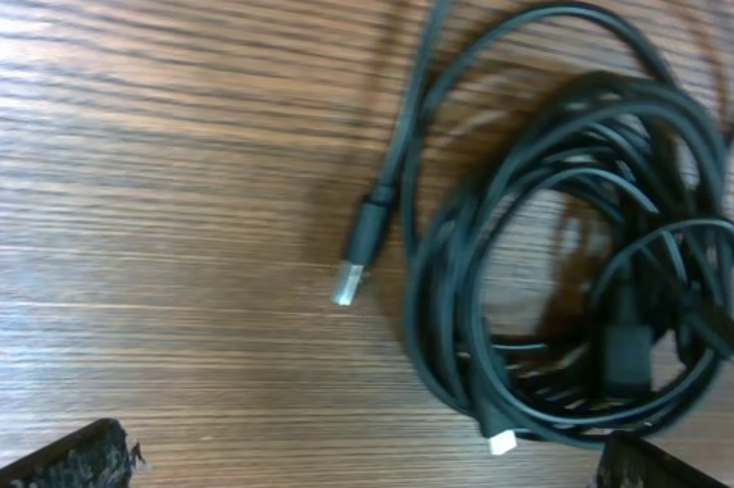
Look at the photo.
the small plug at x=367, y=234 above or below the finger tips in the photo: above
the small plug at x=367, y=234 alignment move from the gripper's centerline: 0.0 cm to the right and 2.6 cm up
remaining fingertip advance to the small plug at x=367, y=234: 4.8 cm
